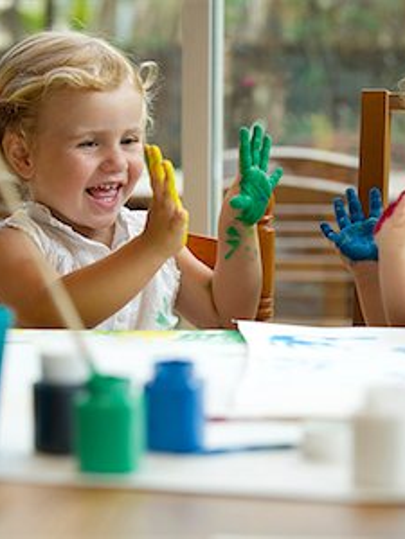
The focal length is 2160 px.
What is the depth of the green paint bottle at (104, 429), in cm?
128.8
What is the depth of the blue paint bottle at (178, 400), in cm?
134.7
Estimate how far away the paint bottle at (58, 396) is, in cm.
133.9
